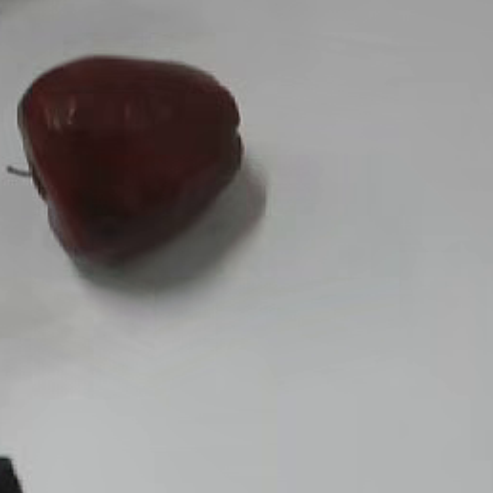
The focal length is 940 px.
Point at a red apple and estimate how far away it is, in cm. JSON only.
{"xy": [128, 148], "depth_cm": 32.1}
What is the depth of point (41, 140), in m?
0.322
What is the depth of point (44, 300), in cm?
36.4
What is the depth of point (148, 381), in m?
0.351
